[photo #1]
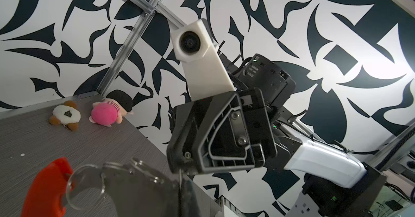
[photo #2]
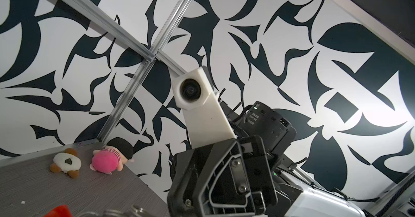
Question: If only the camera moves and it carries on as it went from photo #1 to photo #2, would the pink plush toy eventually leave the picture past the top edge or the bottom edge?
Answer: The bottom edge

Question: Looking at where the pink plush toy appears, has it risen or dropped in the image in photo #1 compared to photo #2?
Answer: Risen

